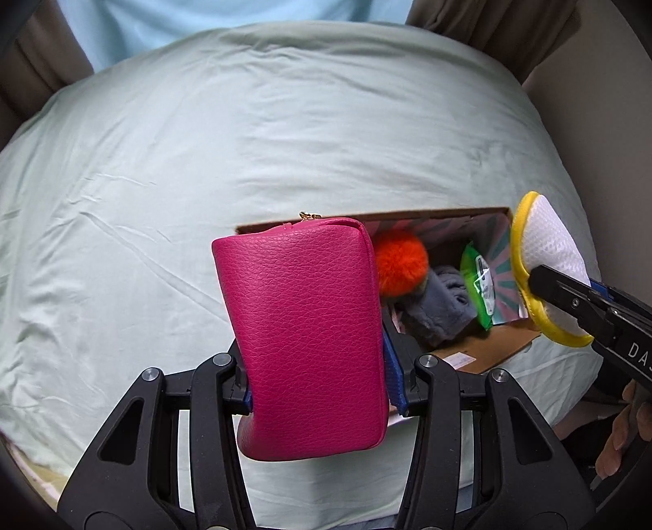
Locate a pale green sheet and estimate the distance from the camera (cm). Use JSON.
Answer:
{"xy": [203, 142], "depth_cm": 32.9}

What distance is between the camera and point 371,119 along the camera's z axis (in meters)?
0.375

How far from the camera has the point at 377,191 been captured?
332 millimetres

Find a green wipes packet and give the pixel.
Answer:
(479, 285)

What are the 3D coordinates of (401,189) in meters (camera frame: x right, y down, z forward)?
(0.108, -0.093, 0.337)

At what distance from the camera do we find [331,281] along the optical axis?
3.33 inches

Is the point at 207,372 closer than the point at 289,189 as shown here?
Yes

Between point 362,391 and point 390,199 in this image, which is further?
point 390,199

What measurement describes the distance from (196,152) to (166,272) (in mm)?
186

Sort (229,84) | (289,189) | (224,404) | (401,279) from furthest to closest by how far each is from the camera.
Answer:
(229,84)
(289,189)
(401,279)
(224,404)

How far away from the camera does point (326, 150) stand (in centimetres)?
34.4

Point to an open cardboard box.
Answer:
(481, 212)

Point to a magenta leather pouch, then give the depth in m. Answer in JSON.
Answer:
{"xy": [303, 326], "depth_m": 0.081}

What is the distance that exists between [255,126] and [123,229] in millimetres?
257

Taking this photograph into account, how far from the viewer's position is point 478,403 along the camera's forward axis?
6.2cm

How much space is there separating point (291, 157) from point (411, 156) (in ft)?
0.617

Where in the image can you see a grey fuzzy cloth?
[440,304]

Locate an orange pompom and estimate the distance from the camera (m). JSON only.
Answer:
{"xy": [401, 261], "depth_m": 0.229}

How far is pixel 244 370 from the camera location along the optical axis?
0.078m

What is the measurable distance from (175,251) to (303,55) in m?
0.467

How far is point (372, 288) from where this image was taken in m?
0.087

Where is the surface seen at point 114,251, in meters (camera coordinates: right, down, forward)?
(-0.300, -0.005, 0.264)

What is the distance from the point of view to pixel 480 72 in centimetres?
46.2
